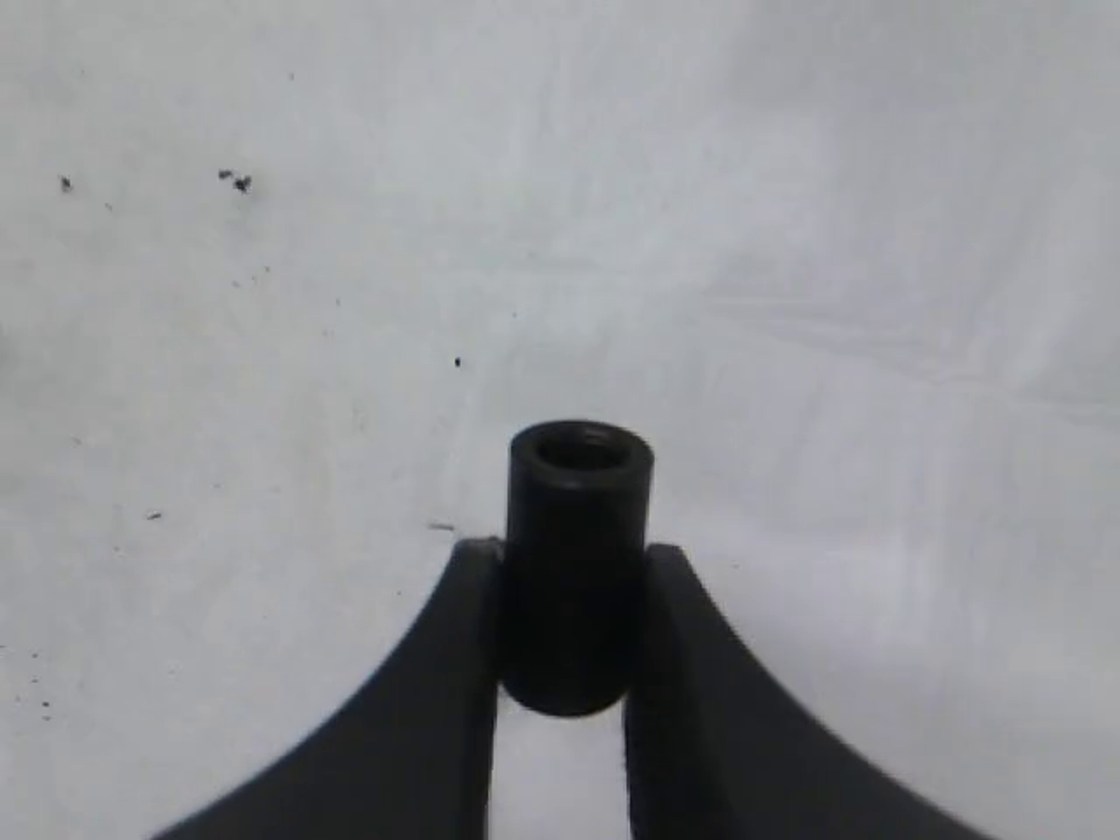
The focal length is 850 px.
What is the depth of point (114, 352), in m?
0.231
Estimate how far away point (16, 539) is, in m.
0.229
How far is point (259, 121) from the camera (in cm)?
23.4
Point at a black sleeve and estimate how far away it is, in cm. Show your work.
Location: (581, 482)
Edge pixels: (567, 717), (583, 421)
Size in the image = √((583 − 567)² + (717 − 421)²) = 296 px
Physical size ≈ 3.9 cm
Distance from the camera = focal length × physical size / size in the image = 850 × 3.9 / 296 = 11.2 cm
